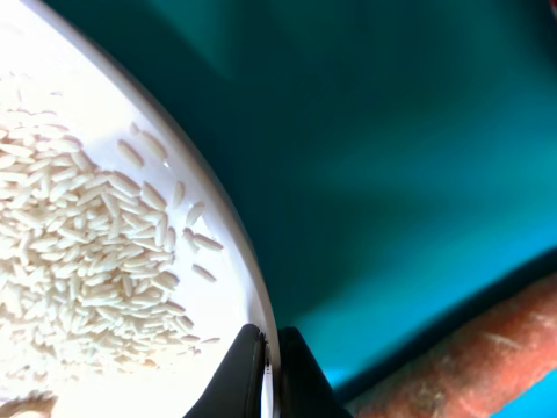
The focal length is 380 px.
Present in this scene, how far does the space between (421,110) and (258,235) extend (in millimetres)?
46

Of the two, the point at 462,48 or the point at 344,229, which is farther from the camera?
the point at 344,229

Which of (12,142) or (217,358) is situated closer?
(12,142)

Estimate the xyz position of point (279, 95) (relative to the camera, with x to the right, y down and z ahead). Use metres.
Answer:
(0.000, -0.023, 0.077)

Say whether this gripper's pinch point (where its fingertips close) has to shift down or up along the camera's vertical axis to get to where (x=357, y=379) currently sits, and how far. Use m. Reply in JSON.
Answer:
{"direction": "down", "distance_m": 0.020}

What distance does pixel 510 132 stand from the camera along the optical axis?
0.078 metres

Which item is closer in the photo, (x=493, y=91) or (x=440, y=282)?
(x=493, y=91)

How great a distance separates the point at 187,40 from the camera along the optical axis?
0.236 feet

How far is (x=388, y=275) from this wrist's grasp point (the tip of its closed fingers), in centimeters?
3.6

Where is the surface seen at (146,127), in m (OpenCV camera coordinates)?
(-0.025, -0.015, 0.070)

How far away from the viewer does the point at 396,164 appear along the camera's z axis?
8.3cm

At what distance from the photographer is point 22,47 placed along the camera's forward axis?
0.211ft

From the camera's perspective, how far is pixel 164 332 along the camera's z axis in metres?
0.093

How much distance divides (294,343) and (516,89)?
67 mm

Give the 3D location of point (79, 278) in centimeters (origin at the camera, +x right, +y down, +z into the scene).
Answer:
(-4.5, 1.6, 8.4)

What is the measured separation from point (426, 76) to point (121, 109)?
0.058m

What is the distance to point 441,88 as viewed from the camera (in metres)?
0.074

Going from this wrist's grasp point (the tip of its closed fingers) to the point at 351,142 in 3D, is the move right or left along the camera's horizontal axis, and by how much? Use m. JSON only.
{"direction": "right", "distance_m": 0.018}

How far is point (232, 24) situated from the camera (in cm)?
7.0

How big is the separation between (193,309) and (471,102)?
2.96 inches

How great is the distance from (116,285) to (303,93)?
0.060 meters

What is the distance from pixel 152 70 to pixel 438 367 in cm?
10.5

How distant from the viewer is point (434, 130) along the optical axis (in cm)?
7.8

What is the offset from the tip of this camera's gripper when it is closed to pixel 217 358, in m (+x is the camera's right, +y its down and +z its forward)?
(-0.013, 0.004, 0.001)

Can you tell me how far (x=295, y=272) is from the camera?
9.9 cm
